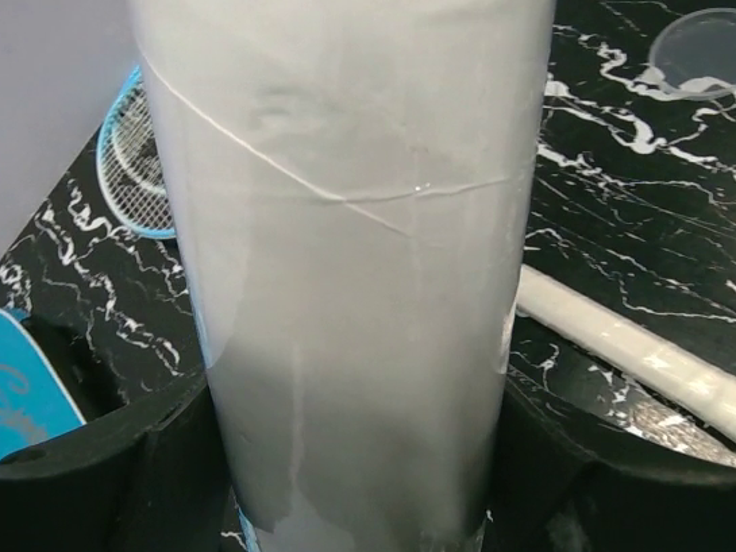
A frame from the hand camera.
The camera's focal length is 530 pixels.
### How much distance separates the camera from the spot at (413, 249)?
2.9 inches.

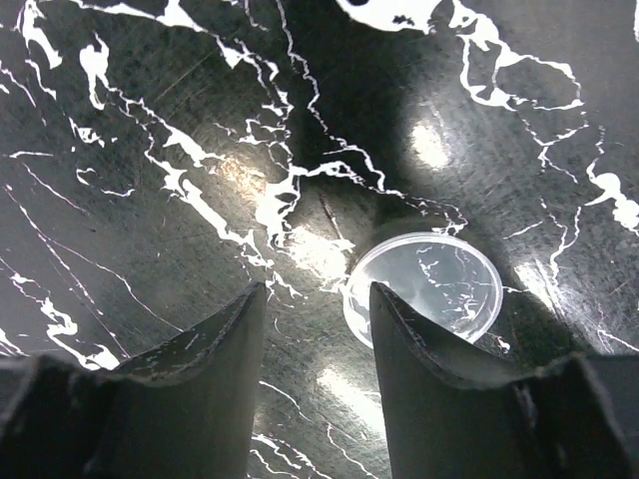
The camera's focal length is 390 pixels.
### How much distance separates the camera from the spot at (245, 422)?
4.3 inches.

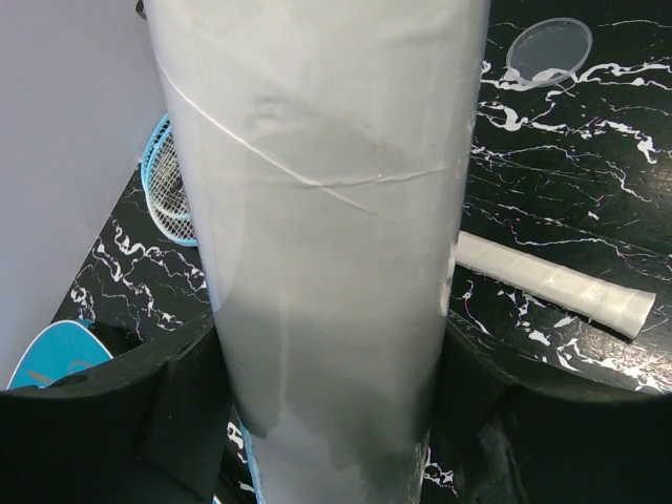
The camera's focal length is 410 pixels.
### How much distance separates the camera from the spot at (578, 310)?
10.8 inches.

